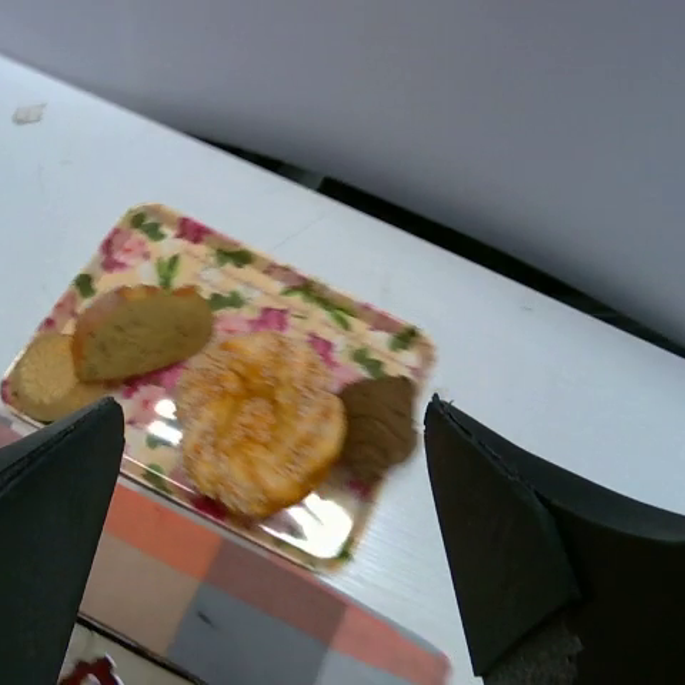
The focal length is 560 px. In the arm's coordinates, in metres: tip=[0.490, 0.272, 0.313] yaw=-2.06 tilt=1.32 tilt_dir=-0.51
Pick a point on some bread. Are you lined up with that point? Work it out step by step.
Bread: pixel (140, 328)
Going straight down, the gripper lands at: (249, 535)
Gap right in the image ≈ -0.090 m
Gap up in the image ≈ 0.143 m
Image right, in the arm's axes = (cos(yaw), sin(yaw)) = (cos(-2.06), sin(-2.06)) = (-0.470, -0.883)
Image up, in the arm's axes = (-sin(yaw), cos(yaw)) = (0.883, -0.470)
Move = gap right · image right + gap up · image up = -0.090 · (-0.470, -0.883) + 0.143 · (0.883, -0.470) = (0.169, 0.012) m
Goal = tip + move = (0.490, 0.272) + (0.169, 0.012) = (0.659, 0.284) m
Distance to move = √(0.169² + 0.012²) = 0.169 m
Lined up (within 0.02 m)? 0.169 ≥ 0.02, so no
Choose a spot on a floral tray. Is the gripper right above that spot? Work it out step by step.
Floral tray: pixel (156, 246)
Going straight down, the gripper lands at: (249, 535)
Gap right in the image ≈ -0.094 m
Gap up in the image ≈ 0.242 m
Image right, in the arm's axes = (cos(yaw), sin(yaw)) = (cos(-2.06), sin(-2.06)) = (-0.470, -0.883)
Image up, in the arm's axes = (-sin(yaw), cos(yaw)) = (0.883, -0.470)
Move = gap right · image right + gap up · image up = -0.094 · (-0.470, -0.883) + 0.242 · (0.883, -0.470) = (0.258, -0.031) m
Goal = tip + move = (0.490, 0.272) + (0.258, -0.031) = (0.748, 0.241) m
Distance to move = √(0.258² + (-0.031)²) = 0.260 m
Lined up (within 0.02 m)? 0.260 ≥ 0.02, so no
